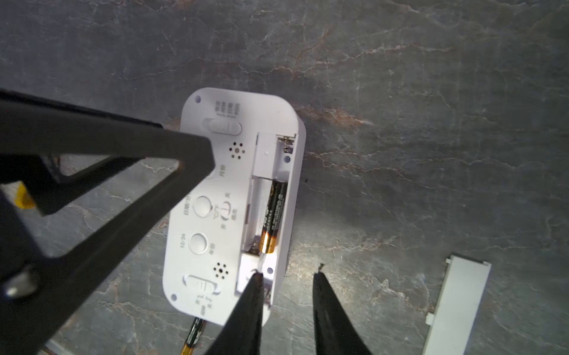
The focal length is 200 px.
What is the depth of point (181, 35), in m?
0.174
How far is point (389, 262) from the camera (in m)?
0.151
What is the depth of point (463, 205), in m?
0.141
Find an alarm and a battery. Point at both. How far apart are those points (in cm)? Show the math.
Alarm: pixel (215, 199), depth ≈ 12.3 cm
Battery: pixel (274, 215), depth ≈ 11.8 cm
Offset across the image ≈ 3.7 cm
Depth offset = 12.3 - 11.8 = 0.5 cm
Distance = √(offset across the image² + depth offset²) = √(3.7² + 0.5²) = 3.7 cm
